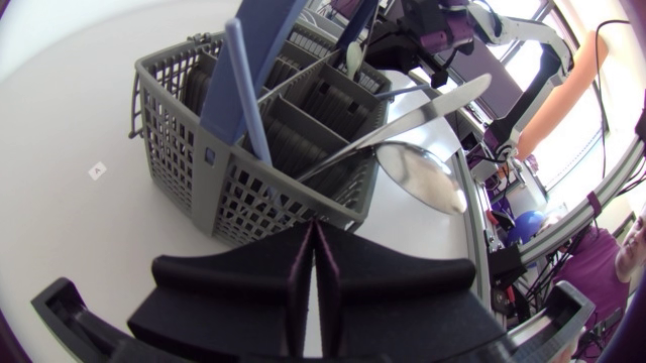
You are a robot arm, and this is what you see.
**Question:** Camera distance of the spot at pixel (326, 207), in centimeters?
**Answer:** 10.3 cm

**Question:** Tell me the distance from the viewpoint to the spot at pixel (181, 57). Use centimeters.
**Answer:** 12.3 cm

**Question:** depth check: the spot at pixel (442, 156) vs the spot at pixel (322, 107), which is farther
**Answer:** the spot at pixel (442, 156)

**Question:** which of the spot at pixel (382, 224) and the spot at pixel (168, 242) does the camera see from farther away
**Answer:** the spot at pixel (382, 224)

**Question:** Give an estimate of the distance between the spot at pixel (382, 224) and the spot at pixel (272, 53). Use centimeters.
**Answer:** 24.9 cm

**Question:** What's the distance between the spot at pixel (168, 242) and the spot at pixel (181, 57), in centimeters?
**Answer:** 13.9 cm

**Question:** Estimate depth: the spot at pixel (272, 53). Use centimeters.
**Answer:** 7.6 cm

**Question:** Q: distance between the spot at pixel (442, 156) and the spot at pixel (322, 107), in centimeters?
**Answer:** 42.8 cm

